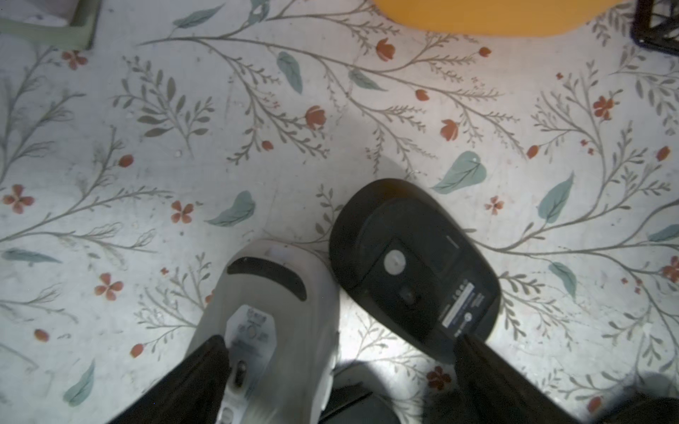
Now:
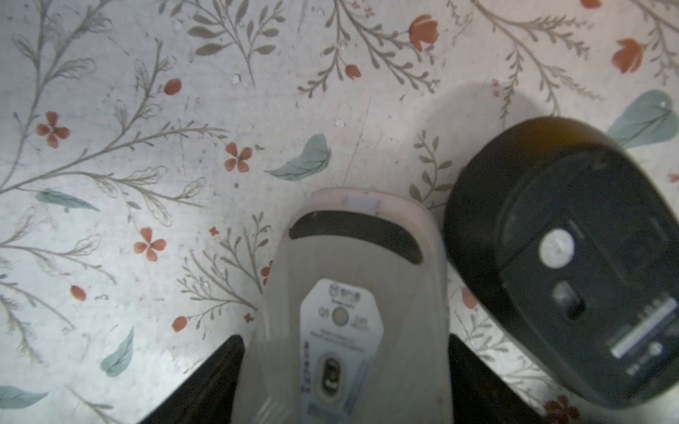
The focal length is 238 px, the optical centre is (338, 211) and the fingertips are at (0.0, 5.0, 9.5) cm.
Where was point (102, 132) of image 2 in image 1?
[64, 198]
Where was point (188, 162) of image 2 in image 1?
[141, 217]
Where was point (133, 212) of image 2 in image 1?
[93, 261]
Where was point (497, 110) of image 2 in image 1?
[371, 168]
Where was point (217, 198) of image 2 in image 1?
[166, 244]
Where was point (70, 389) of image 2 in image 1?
[34, 422]
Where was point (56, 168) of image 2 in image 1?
[22, 230]
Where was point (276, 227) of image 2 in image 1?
[216, 263]
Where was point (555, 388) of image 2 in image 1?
[432, 361]
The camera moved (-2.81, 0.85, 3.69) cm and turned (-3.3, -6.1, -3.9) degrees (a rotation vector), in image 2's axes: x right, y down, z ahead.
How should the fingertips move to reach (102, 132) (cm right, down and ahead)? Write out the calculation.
Same point in image 1: (64, 198)
Lens distortion: small, but non-square pixels can throw off triangulation
Depth by eye ≈ 10.2 cm
Right of the camera ≈ -10.2 cm
Down from the camera ≈ -3.2 cm
From the fingertips = (right, down, depth) - fingertips = (-10.2, -3.2, 10.2) - (0.0, 5.0, 9.5) = (-10.2, -8.2, 0.7) cm
Between the fingers? no
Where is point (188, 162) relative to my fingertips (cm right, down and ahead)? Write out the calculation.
Same point in image 1: (141, 217)
Lens distortion: small, but non-square pixels can throw off triangulation
Depth by eye ≈ 10.1 cm
Right of the camera = (x - centre x) · depth / focal length = (188 - 338) · 10.1 / 238 = -6.4 cm
Down from the camera = (y - centre y) · depth / focal length = (162 - 211) · 10.1 / 238 = -2.1 cm
From the fingertips = (right, down, depth) - fingertips = (-6.4, -2.1, 10.1) - (0.0, 5.0, 9.5) = (-6.4, -7.1, 0.6) cm
Between the fingers? no
